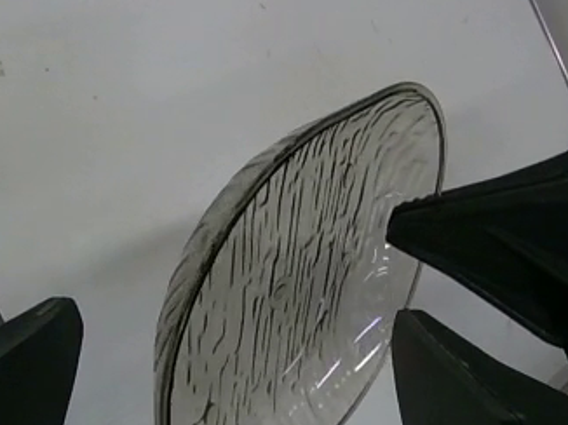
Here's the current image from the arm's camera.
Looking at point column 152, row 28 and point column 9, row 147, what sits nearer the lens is point column 9, row 147.
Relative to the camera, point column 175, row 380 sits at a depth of 173 mm.
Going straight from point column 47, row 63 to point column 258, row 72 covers 150 mm.
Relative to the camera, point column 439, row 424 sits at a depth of 108 mm.
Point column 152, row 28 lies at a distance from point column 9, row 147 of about 128 mm.
